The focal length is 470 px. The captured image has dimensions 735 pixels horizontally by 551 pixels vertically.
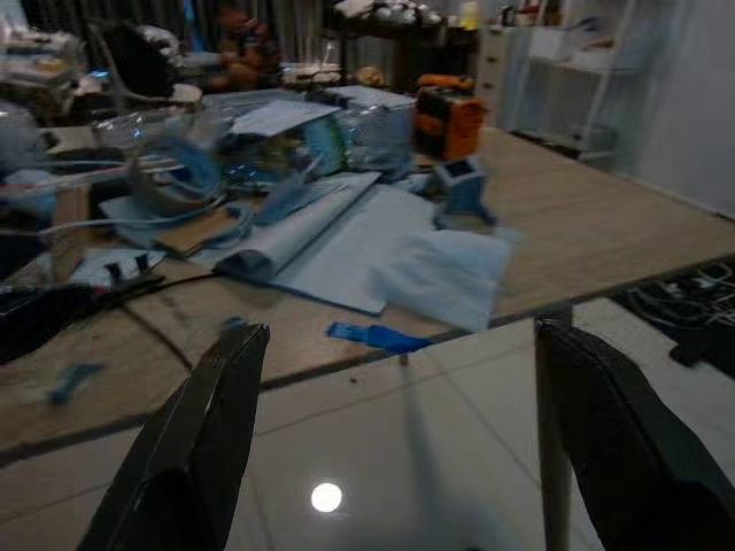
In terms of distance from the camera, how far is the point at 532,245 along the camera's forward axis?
1.460 ft

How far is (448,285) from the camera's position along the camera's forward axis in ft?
1.182

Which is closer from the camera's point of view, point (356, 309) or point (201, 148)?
point (356, 309)

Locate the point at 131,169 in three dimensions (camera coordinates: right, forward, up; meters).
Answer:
(-0.227, 0.449, 0.093)

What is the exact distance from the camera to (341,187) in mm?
508

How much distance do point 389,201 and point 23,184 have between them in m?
0.361

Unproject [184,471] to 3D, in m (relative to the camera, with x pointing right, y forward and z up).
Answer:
(-0.026, 0.065, -0.029)

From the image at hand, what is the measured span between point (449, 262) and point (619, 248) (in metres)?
0.185

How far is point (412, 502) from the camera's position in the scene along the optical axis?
1007 mm

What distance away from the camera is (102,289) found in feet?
1.186

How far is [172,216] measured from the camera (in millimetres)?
455

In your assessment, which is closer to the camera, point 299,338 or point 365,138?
point 299,338

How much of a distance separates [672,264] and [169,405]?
1.508 ft

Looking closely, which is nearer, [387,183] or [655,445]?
[655,445]

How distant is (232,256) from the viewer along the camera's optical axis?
39.2cm

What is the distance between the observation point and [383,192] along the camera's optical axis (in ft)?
1.747

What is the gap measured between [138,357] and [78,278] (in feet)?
0.393

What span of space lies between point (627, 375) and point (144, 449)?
79 mm

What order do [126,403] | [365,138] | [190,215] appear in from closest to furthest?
[126,403] → [190,215] → [365,138]

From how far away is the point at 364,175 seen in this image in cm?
54.9

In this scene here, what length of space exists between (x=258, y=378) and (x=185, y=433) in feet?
0.108

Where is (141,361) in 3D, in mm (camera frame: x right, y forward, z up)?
(-145, 300, -61)

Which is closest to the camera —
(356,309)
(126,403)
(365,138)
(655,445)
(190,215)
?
(655,445)
